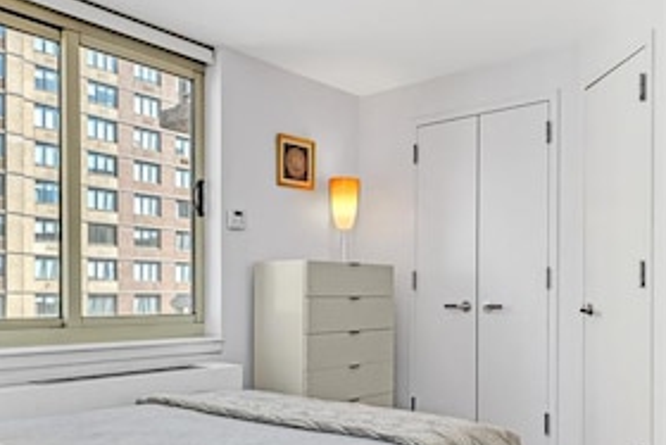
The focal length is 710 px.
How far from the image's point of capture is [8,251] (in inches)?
123

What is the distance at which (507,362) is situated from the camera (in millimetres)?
3945

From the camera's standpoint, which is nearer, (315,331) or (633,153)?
(633,153)

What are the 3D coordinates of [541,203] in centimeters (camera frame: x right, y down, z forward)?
(115, -9, 387)

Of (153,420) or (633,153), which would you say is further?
(633,153)

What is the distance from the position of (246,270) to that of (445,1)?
1730mm

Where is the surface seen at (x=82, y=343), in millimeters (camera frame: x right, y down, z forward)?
(-1128, 563, 3273)

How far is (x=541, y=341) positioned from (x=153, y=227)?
7.03 feet

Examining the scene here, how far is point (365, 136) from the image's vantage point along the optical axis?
188 inches

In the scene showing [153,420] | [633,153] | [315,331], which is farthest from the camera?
[315,331]

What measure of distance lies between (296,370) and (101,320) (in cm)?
98

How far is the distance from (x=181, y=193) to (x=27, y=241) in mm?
874

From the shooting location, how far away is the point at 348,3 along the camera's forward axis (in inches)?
133

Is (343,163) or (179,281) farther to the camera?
(343,163)

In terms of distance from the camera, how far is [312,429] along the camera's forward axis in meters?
2.15

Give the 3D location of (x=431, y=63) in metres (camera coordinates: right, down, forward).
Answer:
(0.57, -0.89, 4.16)

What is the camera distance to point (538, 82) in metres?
3.95

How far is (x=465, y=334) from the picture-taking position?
4162mm

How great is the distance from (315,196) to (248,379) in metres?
1.21

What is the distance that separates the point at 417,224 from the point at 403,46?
1094mm

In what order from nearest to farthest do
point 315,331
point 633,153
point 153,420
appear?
1. point 153,420
2. point 633,153
3. point 315,331

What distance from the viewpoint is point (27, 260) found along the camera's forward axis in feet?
10.4

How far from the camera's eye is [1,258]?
10.2ft
